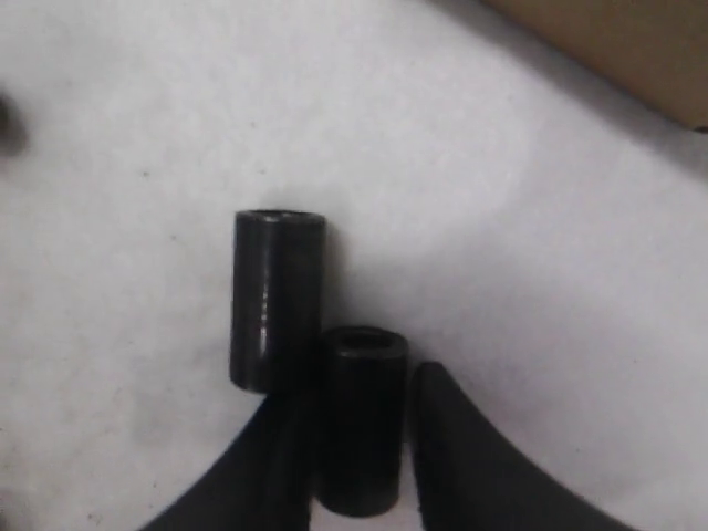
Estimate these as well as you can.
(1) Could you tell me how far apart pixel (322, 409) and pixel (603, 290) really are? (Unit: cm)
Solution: 6.6
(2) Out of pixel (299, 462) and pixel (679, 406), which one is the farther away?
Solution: pixel (679, 406)
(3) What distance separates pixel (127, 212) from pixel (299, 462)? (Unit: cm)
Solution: 6.1
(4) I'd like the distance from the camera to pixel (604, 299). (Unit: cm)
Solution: 12.0
